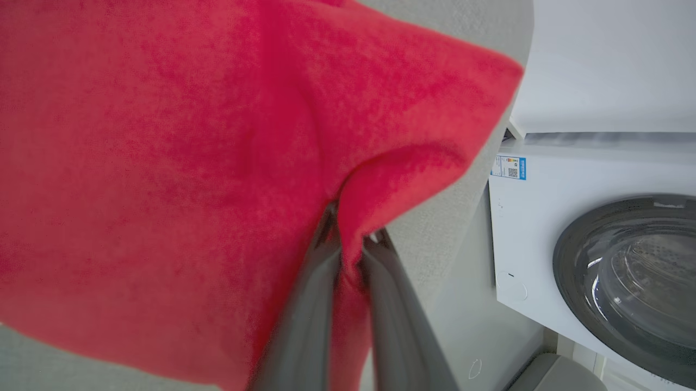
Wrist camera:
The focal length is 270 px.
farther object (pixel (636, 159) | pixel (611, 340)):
pixel (611, 340)
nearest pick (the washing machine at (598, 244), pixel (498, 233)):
the washing machine at (598, 244)
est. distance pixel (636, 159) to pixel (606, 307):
411 mm
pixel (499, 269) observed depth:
904 mm
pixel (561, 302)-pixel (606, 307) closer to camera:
pixel (606, 307)
